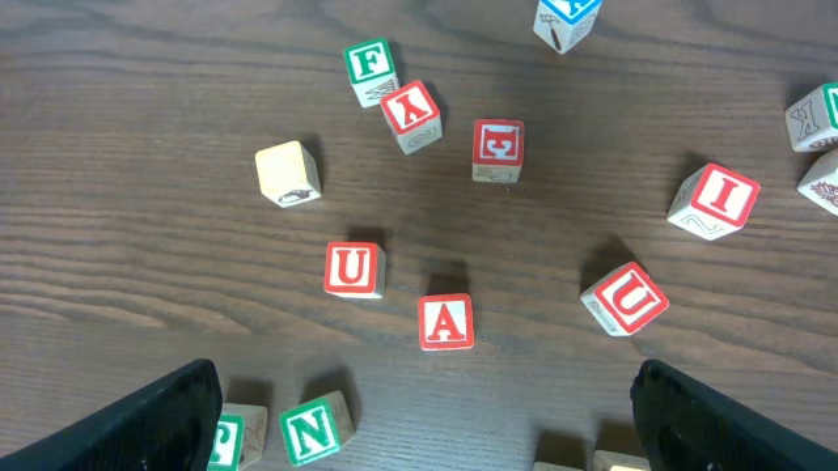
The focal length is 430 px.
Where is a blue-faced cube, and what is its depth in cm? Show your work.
Position in the image: (574, 21)
Opposite edges: (534, 26), (592, 26)
Apparent size = 592 - 534 = 58 px
Actual size ~ 3.9 cm
Depth = focal length * actual size / apparent size = 430 * 3.9 / 58 = 28.9 cm
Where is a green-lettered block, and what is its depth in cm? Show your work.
Position in the image: (368, 58)
Opposite edges: (349, 79), (393, 66)
Apparent size = sqrt((393 - 349)**2 + (79 - 66)**2) = 46 px
Actual size ~ 3.0 cm
Depth = focal length * actual size / apparent size = 430 * 3.0 / 46 = 28.0 cm
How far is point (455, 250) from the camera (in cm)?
27.8
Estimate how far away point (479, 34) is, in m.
0.314
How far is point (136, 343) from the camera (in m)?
0.285
